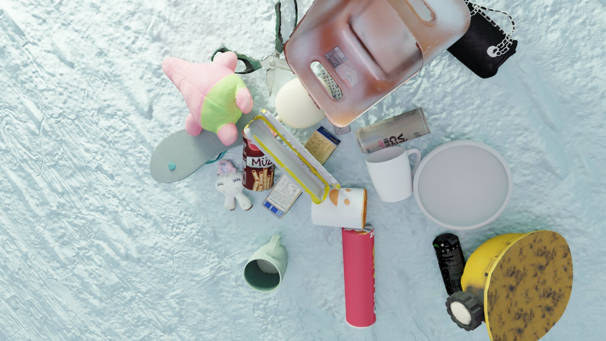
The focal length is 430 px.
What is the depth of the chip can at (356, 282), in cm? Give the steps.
Edge pixels: (357, 229), (358, 327)
True size across the view: about 21.2 cm
Size in the image = sqrt((358 - 357)^2 + (327 - 229)^2) = 98 px
Depth = focal length * true size / size in the image = 430 * 21.2 / 98 = 93.0 cm
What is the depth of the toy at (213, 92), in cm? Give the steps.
Edge pixels: (224, 52), (225, 145)
True size across the view: about 18.8 cm
Size in the image = sqrt((225 - 224)^2 + (145 - 52)^2) = 93 px
Depth = focal length * true size / size in the image = 430 * 18.8 / 93 = 86.9 cm
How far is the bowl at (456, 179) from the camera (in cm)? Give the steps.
Edge pixels: (412, 185), (512, 185)
True size across the view: about 19.2 cm
Size in the image = 512 - 412 = 100 px
Depth = focal length * true size / size in the image = 430 * 19.2 / 100 = 82.6 cm
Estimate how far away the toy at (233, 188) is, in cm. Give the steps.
Edge pixels: (226, 159), (243, 210)
True size across the view: about 11.7 cm
Size in the image = sqrt((243 - 226)^2 + (210 - 159)^2) = 54 px
Depth = focal length * true size / size in the image = 430 * 11.7 / 54 = 93.2 cm
